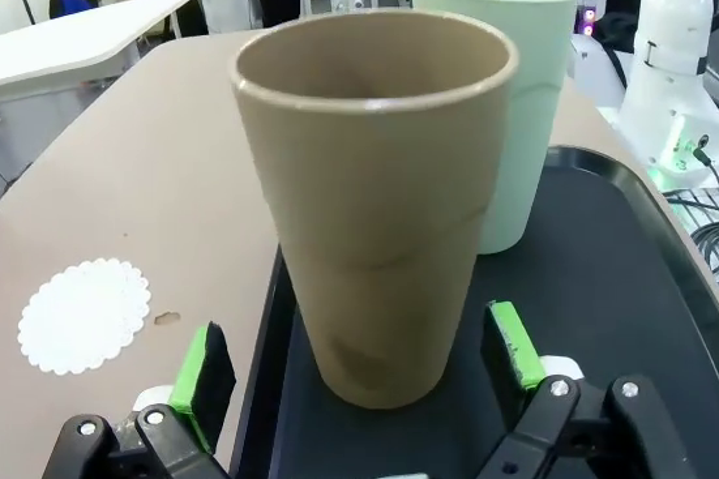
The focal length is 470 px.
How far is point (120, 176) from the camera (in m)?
0.401
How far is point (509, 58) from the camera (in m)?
0.126
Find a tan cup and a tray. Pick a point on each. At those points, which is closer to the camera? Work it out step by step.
Tan cup: pixel (373, 110), depth ≈ 10.2 cm
Tray: pixel (606, 286), depth ≈ 24.4 cm
Compare the depths: 10.2 < 24.4
Closer: tan cup
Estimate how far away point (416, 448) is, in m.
0.185
